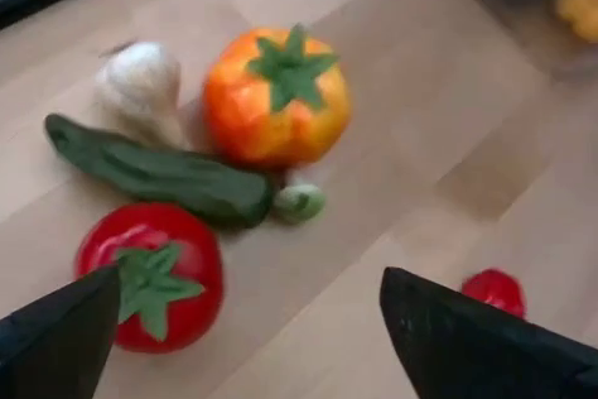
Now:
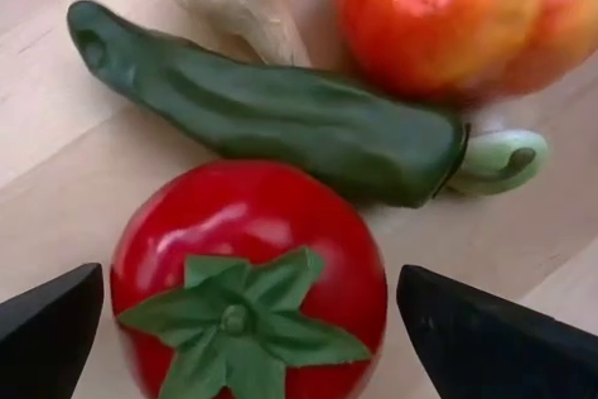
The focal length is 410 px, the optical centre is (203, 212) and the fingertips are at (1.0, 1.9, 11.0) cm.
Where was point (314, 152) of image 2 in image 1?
[191, 198]
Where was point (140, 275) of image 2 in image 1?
[92, 264]
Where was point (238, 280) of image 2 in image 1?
[141, 259]
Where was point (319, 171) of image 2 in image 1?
[196, 209]
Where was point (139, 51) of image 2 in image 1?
[87, 142]
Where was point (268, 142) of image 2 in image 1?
[165, 193]
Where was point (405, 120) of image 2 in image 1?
[240, 179]
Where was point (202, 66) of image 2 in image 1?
[124, 151]
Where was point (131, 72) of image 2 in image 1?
[83, 154]
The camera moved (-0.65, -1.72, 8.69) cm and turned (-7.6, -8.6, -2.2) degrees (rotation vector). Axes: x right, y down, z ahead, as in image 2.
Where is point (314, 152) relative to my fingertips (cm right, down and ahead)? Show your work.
In image 1: (191, 198)
Lens distortion: small
Corrected for the turn = (191, 198) rotated by (7.6, 8.6, 2.2) degrees = (255, 143)
Disparity in x = 255 − 314 = -59 px
Pixels from centre = 255 − 203 = 52 px
Depth = (focal length × move right − pixels from centre × move ahead) ÷ disparity = (410 × (-0.65) − 52 × 8.69) ÷ (-59) = (-266.5 − 451.88) ÷ (-59) = -718.38 ÷ (-59) = 12.2 cm
Right of the camera = (x − centre x) × depth ÷ focal length = (314 − 203) × 12.2 ÷ 410 = 3.3 cm
Down from the camera = (y − centre y) × depth ÷ focal length = (152 − 212) × 12.2 ÷ 410 = -1.8 cm
Offset = (right, down, depth) − fingertips = (3.3, -1.8, 12.2) − (1.0, 1.9, 11.0) = (2.3, -3.7, 1.2) cm
Between the fingers? no
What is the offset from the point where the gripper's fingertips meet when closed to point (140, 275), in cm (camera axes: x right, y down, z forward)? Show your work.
In image 1: (92, 264)
Lens distortion: small
Corrected for the turn = (92, 264) rotated by (7.6, 8.6, 2.2) degrees = (156, 206)
Disparity in y = 206 − 275 = -69 px
Pixels from centre = 206 − 212 = -6 px
Depth = (focal length × move down − pixels from centre × move ahead) ÷ disparity = (410 × (-1.72) − (-6) × 8.69) ÷ (-69) = (-705.2 − (-52.14)) ÷ (-69) = -653.06 ÷ (-69) = 9.5 cm
Right of the camera = (x − centre x) × depth ÷ focal length = (140 − 203) × 9.5 ÷ 410 = -1.5 cm
Down from the camera = (y − centre y) × depth ÷ focal length = (275 − 212) × 9.5 ÷ 410 = 1.5 cm
Offset = (right, down, depth) − fingertips = (-1.5, 1.5, 9.5) − (1.0, 1.9, 11.0) = (-2.5, -0.4, -1.5) cm
Between the fingers? maybe
